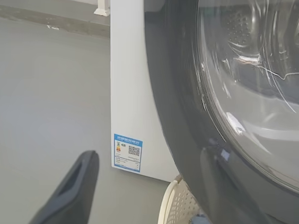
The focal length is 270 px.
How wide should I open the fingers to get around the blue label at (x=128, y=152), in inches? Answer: 2.7 inches.
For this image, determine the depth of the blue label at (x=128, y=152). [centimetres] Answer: 60.3 centimetres.
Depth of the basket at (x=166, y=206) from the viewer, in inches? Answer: 17.0 inches.
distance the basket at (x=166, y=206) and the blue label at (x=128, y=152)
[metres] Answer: 0.198 metres.
